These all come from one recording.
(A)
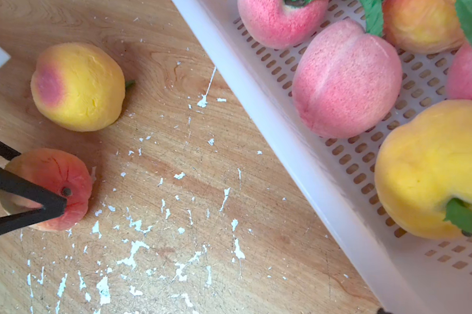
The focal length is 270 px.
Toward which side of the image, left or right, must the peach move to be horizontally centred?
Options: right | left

left

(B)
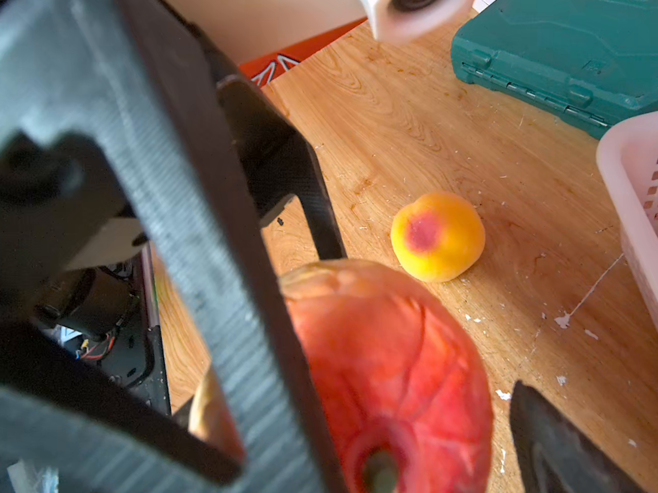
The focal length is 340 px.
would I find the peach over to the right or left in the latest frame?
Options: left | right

right

